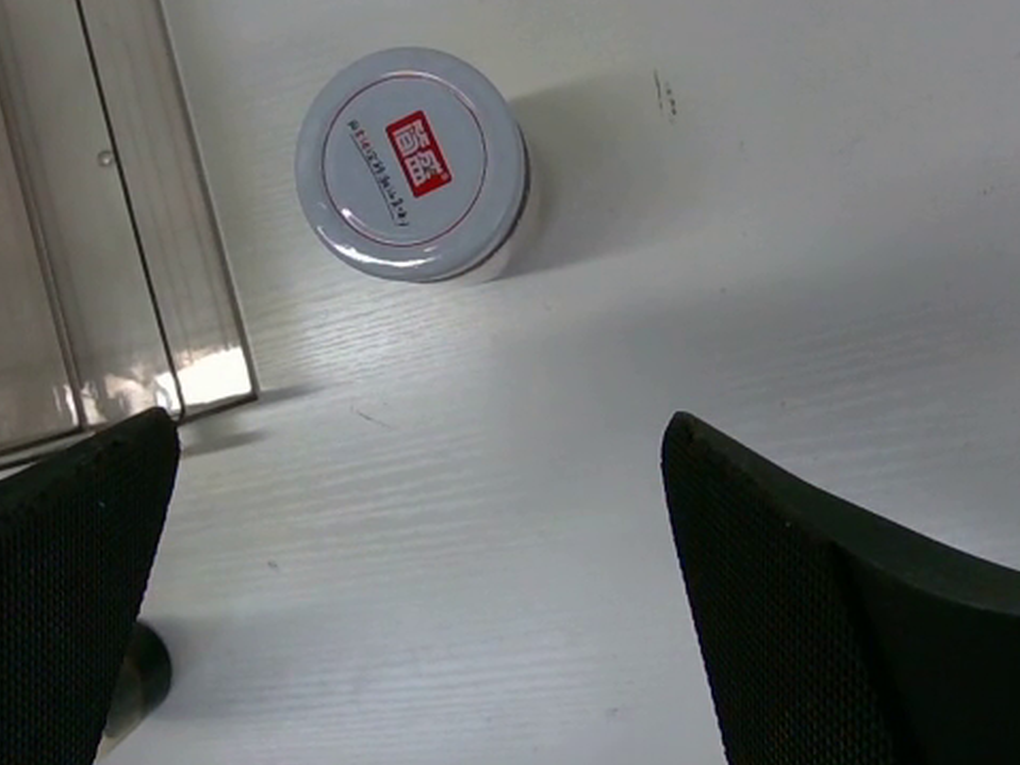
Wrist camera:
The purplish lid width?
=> approximately 6.1 cm
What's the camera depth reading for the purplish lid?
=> approximately 21.8 cm
